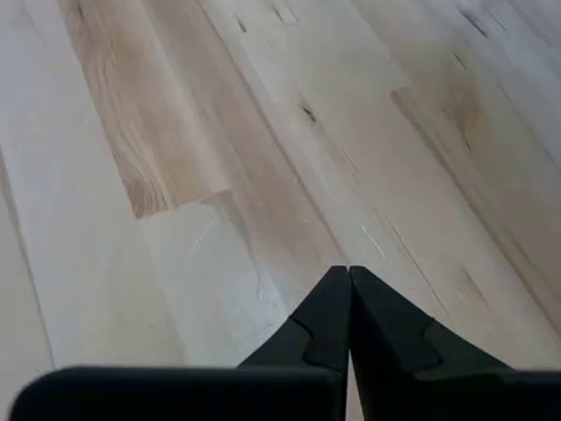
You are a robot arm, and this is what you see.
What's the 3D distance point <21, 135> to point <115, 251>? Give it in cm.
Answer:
7.6
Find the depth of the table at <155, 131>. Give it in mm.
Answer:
213
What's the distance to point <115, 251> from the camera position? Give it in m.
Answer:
0.181
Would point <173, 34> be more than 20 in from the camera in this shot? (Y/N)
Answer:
N
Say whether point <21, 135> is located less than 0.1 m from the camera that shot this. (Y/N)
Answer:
N
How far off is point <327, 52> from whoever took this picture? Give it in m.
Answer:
0.256
